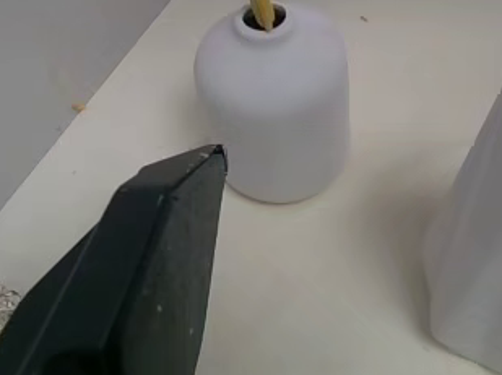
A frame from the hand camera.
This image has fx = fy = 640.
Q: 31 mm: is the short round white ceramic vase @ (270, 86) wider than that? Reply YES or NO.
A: YES.
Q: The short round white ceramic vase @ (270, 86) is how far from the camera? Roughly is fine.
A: It's about 27 cm away.
